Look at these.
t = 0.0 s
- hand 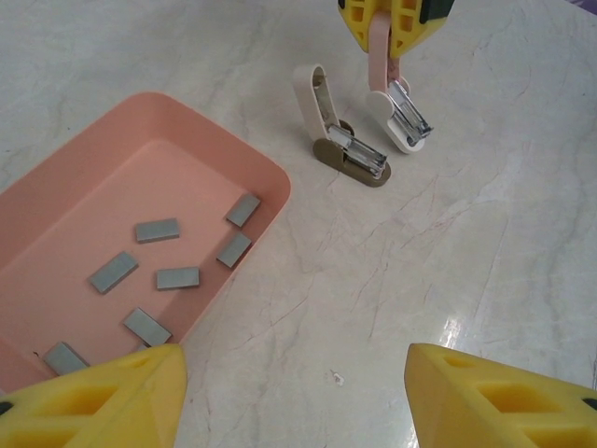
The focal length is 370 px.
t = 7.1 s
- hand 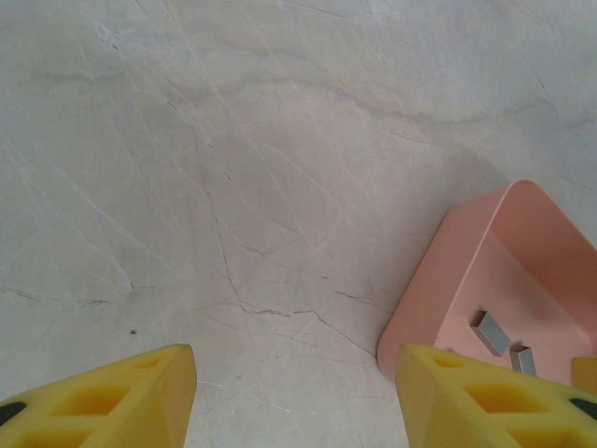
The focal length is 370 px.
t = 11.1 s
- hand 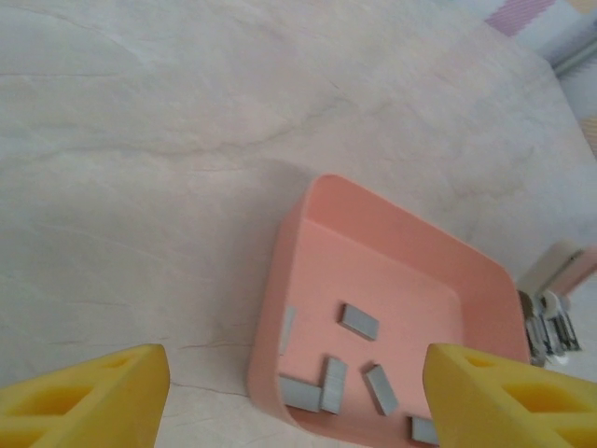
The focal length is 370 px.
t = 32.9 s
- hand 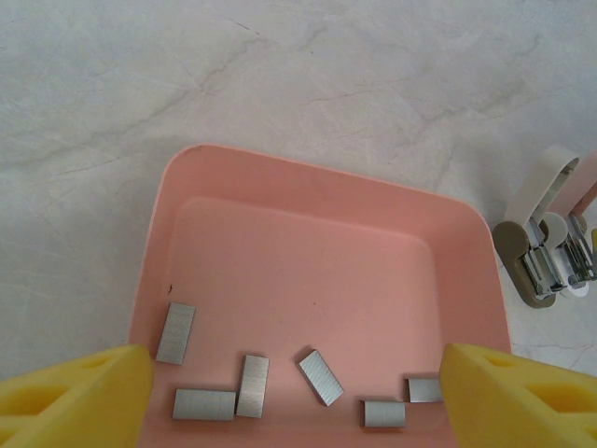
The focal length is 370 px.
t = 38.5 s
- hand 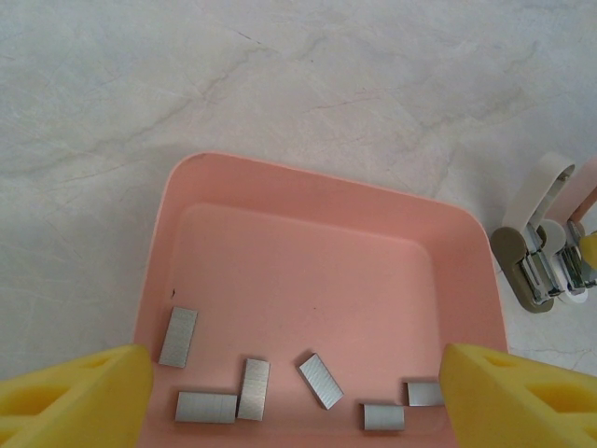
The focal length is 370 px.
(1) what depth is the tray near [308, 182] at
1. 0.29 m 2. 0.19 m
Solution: 2
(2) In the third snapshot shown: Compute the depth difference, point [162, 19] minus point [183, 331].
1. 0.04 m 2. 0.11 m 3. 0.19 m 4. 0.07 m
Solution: 4
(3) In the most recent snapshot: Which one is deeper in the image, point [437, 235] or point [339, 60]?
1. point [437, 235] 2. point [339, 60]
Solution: 2
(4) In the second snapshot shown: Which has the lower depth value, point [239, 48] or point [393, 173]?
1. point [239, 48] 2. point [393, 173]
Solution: 1
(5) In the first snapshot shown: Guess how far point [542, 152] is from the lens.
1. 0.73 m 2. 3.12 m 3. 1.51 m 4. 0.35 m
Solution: 4
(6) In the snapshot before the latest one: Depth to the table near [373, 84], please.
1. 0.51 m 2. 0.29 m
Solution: 2
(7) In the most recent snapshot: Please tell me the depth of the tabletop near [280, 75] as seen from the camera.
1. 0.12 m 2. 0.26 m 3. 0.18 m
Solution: 2
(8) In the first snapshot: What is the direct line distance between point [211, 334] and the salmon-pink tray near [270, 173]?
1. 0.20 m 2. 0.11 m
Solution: 2
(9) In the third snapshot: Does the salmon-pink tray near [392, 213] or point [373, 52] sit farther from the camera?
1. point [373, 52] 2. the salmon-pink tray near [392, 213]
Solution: 1
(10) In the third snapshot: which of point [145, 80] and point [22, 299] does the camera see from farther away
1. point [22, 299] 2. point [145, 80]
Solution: 2
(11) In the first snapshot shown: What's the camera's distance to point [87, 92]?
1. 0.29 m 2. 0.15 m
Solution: 1
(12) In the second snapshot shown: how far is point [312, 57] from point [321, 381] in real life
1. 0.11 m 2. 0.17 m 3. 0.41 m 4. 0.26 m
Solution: 2
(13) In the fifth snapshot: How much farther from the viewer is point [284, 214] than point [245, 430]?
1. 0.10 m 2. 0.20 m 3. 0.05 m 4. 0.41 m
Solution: 3
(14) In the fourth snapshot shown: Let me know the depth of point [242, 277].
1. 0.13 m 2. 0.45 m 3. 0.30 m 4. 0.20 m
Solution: 4
